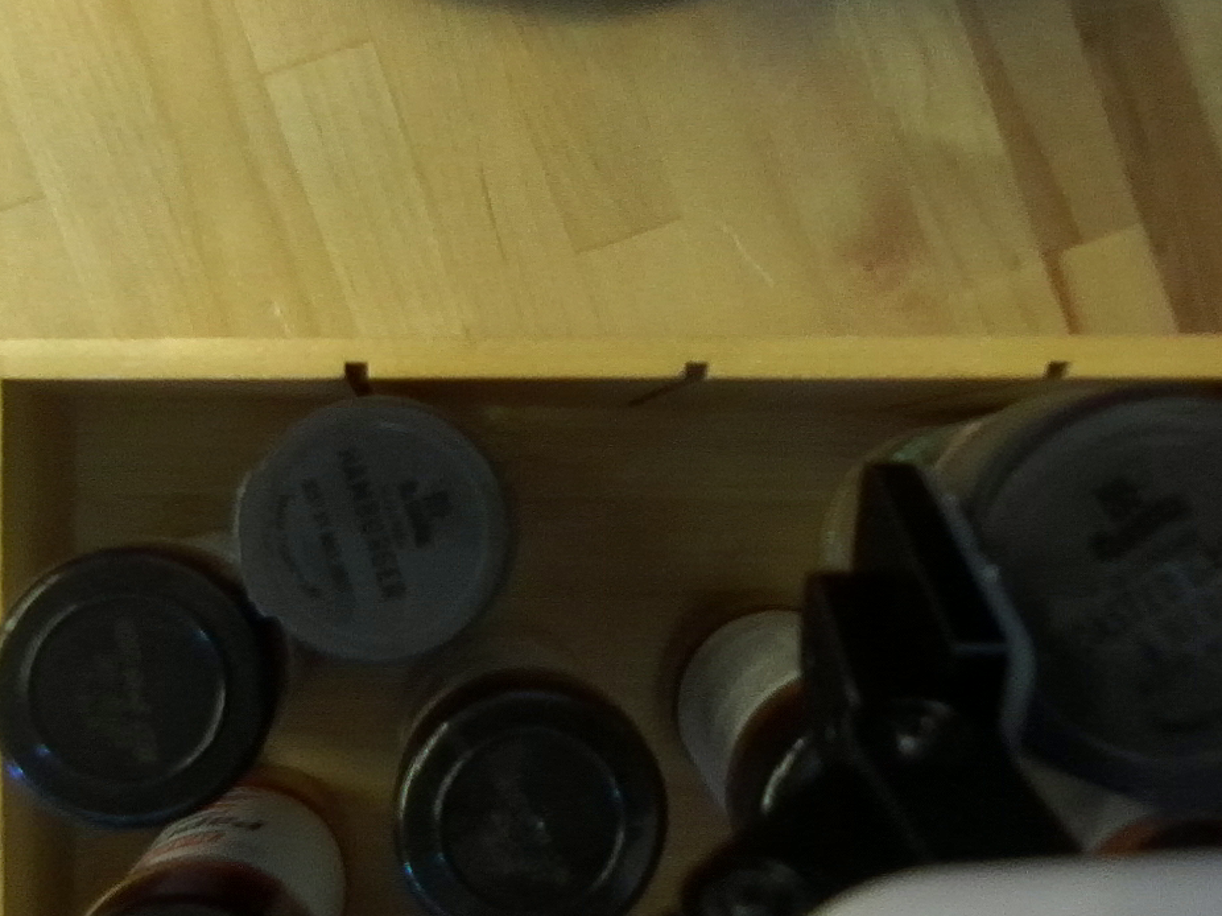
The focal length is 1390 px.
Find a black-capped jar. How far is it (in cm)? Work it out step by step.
Pixel: (141, 657)
Edge pixels: (135, 547), (135, 825)
Apparent size = 825 - 547 = 278 px
Physical size ≈ 4.2 cm
Distance from the camera = focal length * physical size / apparent size = 1390 * 4.2 / 278 = 21.0 cm
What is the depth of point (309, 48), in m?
0.327
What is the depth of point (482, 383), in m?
0.260
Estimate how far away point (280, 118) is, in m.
0.327
